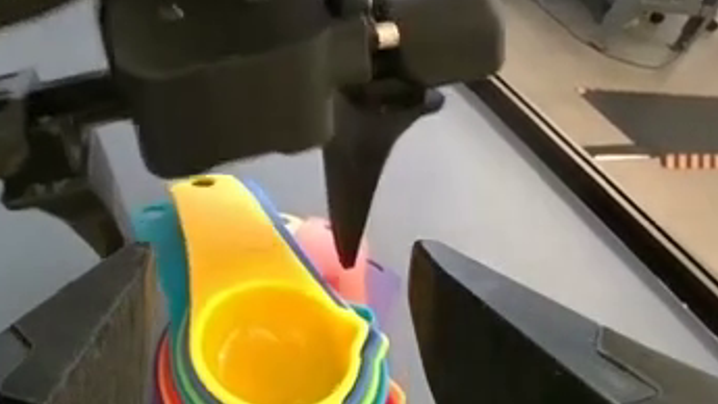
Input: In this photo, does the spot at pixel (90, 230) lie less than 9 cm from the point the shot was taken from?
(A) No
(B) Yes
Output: (A) No
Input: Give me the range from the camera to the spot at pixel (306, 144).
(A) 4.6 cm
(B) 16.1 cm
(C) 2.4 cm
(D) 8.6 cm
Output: (B) 16.1 cm
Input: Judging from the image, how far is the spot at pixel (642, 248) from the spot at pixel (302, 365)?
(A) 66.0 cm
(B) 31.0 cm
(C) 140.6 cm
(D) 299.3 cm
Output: (B) 31.0 cm
